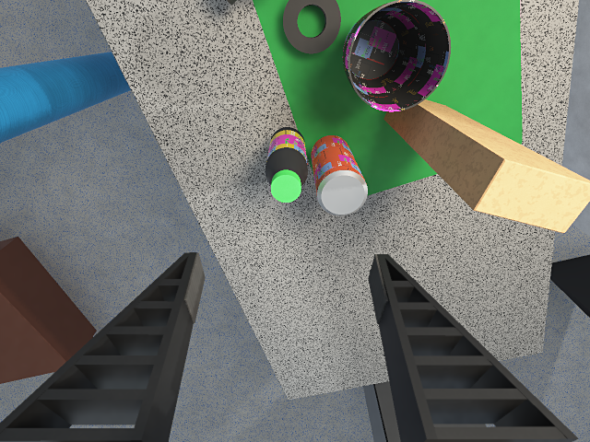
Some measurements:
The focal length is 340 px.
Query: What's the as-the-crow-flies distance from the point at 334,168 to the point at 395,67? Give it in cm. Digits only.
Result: 15.4
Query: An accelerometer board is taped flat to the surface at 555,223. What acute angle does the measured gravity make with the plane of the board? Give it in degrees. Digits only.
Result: 90
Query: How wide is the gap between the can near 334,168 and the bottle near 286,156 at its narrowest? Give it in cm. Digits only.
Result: 1.0
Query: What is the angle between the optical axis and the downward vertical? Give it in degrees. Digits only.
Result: 30
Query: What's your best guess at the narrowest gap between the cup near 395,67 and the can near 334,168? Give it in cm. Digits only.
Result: 6.2
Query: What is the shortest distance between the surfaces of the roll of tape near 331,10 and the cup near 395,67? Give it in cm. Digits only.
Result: 1.1
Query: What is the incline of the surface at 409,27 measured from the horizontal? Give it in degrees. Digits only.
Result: 82
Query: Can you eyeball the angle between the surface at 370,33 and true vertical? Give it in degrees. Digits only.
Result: 90
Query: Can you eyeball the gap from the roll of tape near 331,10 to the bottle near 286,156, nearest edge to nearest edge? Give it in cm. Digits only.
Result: 9.1
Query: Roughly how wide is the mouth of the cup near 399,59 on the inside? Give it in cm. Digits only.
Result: 8.6
